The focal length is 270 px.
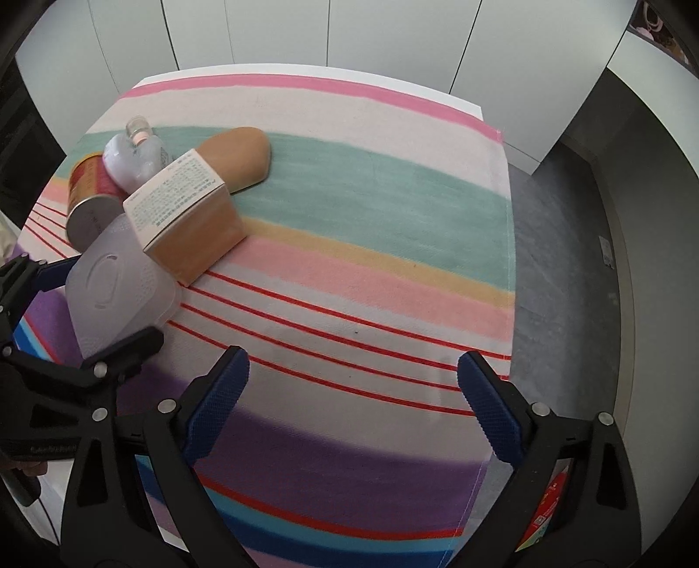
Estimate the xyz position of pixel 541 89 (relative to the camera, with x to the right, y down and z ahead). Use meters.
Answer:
(0.626, -0.610, 0.548)

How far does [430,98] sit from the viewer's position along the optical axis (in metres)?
0.240

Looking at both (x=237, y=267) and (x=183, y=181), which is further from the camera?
(x=237, y=267)

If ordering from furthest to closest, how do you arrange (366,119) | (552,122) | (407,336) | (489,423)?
(552,122) > (366,119) > (407,336) > (489,423)

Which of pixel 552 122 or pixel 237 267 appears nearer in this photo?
pixel 237 267

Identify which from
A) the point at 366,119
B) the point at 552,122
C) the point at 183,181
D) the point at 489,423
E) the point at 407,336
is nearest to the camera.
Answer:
the point at 489,423

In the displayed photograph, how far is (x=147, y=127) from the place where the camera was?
0.573 feet

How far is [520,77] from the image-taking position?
0.558 m

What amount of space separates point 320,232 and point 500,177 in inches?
6.46

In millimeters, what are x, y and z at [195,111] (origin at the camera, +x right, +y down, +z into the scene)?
(-164, -172, 209)

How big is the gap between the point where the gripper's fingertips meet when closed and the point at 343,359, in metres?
0.010

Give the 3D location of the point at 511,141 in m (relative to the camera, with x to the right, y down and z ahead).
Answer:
(0.611, -0.510, 0.800)

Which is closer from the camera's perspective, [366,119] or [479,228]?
[479,228]

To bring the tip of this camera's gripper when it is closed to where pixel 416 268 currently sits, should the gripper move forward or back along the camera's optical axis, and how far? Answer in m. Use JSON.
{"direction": "forward", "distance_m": 0.028}

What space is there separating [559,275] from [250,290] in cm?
95.5

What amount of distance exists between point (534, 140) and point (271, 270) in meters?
1.065

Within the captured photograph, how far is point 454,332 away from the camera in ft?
0.470

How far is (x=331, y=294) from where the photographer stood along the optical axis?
147mm

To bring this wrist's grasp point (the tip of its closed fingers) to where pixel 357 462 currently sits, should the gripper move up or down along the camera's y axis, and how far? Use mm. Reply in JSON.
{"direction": "down", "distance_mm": 59}

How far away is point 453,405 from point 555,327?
77.5 cm

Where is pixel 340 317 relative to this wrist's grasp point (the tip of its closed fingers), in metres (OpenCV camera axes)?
(-0.006, -0.014, 0.013)

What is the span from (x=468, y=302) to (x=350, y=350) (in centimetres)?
7.7

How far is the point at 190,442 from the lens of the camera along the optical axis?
0.055 meters

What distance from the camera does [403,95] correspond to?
23.4 cm

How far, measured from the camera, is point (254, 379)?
12.6 centimetres

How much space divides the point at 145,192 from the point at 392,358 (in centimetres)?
15.9

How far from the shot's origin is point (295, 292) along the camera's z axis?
0.145m
